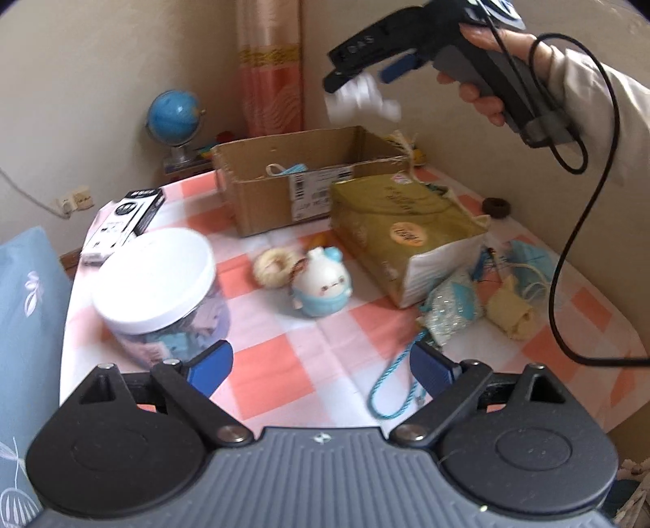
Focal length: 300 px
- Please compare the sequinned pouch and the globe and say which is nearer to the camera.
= sequinned pouch
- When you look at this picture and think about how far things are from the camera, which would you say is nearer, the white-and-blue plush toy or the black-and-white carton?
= white-and-blue plush toy
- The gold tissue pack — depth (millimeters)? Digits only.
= 252
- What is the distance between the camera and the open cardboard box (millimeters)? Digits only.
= 298
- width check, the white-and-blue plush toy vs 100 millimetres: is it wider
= no
